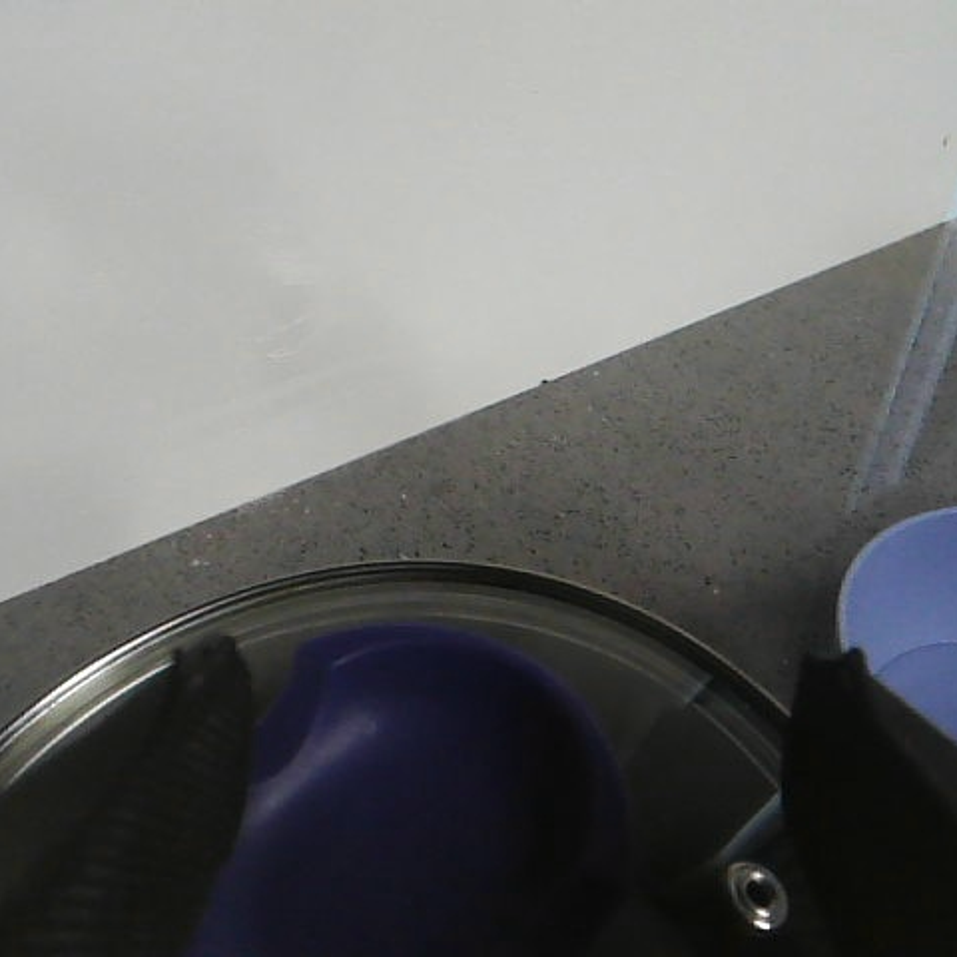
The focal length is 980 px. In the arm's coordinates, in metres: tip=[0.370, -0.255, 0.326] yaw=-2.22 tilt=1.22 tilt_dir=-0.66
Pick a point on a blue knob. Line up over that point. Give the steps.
Blue knob: pixel (423, 798)
Going straight down, the gripper lands at: (499, 924)
Error right in the picture ≈ -0.013 m
Error up in the picture ≈ 0.018 m
Picture right, in the arm's axes = (cos(yaw), sin(yaw)) = (cos(-2.22), sin(-2.22)) = (-0.605, -0.797)
Picture up, in the arm's axes = (-sin(yaw), cos(yaw)) = (0.797, -0.605)
Move = error right × picture right + error up × picture up = -0.013 × (-0.605, -0.797) + 0.018 × (0.797, -0.605) = (0.022, -0.001) m
New position = tip + move = (0.370, -0.255) + (0.022, -0.001) = (0.392, -0.256) m
Length of the move = √(0.022² + (-0.001)²) = 0.022 m
Lined up before the move (within 0.02 m)? 0.022 ≥ 0.02, so no
